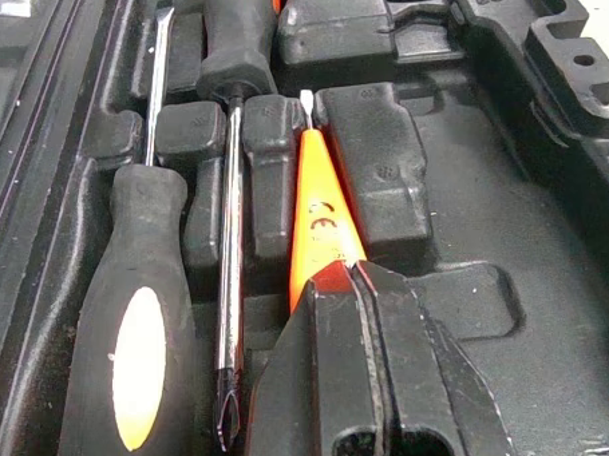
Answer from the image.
* **the slim orange tester screwdriver at pixel 321,217 depth:** 11.5 cm
* **farther one between pixel 588,369 and pixel 387,451:** pixel 588,369
* **distance from pixel 180,363 to the slim orange tester screwdriver at pixel 321,217:** 4.3 cm
* **direct distance pixel 359,110–pixel 106,455:** 9.8 cm
* **pixel 473,324 observed depth:** 11.1 cm
* **lens-to-pixel 437,137 distance:** 15.1 cm
